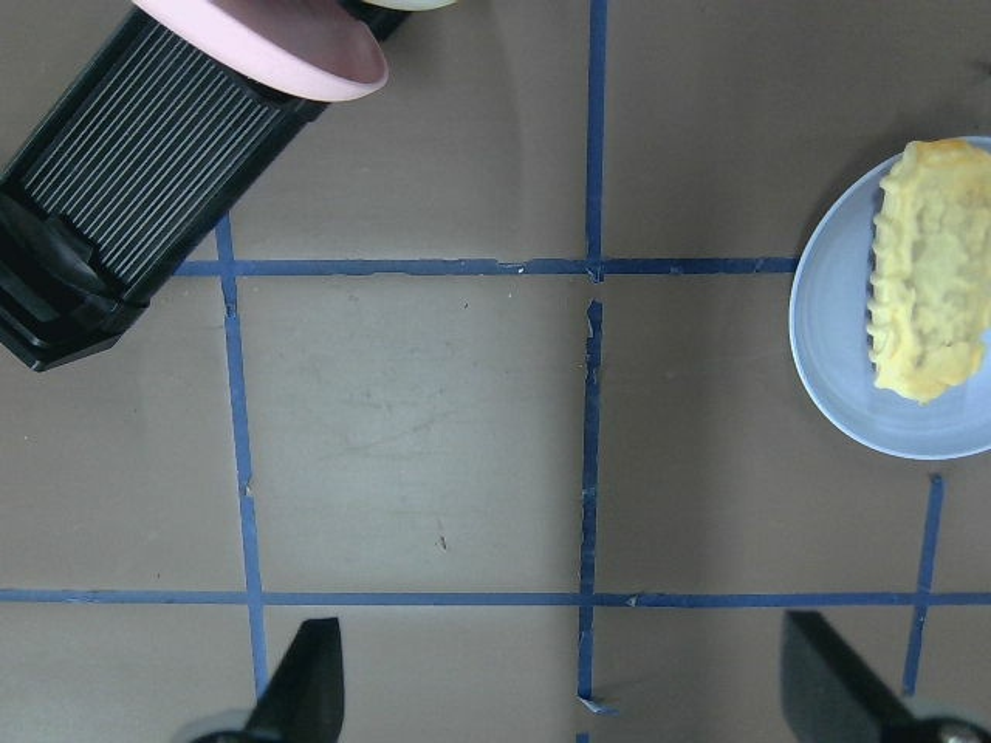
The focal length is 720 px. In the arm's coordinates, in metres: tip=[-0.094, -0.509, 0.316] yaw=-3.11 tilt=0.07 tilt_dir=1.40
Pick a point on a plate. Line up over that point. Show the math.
Plate: pixel (827, 310)
Spot straight below the gripper: (528, 370)
Offset right in the picture ≈ 0.194 m
Offset up in the picture ≈ 0.037 m
Picture right, in the arm's axes = (cos(yaw), sin(yaw)) = (cos(-3.11), sin(-3.11)) = (-1.000, -0.032)
Picture up, in the arm's axes = (-sin(yaw), cos(yaw)) = (0.032, -1.000)
Move = offset right * picture right + offset up * picture up = 0.194 * (-1.000, -0.032) + 0.037 * (0.032, -1.000) = (-0.193, -0.043) m
Target = tip + move = (-0.094, -0.509) + (-0.193, -0.043) = (-0.287, -0.552) m
Length of the move = sqrt((-0.193)^2 + (-0.043)^2) = 0.198 m
Already lined up (within 0.02 m)? 0.198 >= 0.02, so no
